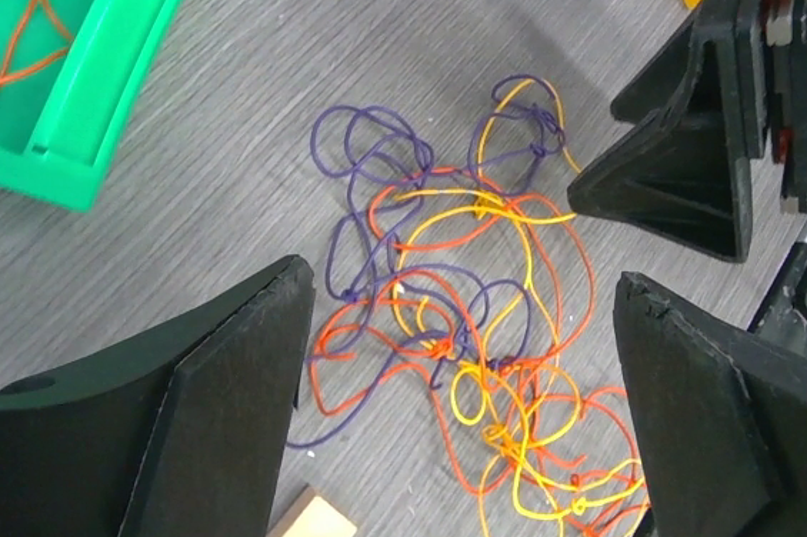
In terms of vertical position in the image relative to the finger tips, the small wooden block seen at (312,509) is further down.
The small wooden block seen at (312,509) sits 157 mm from the gripper's fingertips.
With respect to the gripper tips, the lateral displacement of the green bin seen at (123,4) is 117 mm left.
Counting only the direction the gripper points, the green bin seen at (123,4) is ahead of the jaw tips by 105 mm.
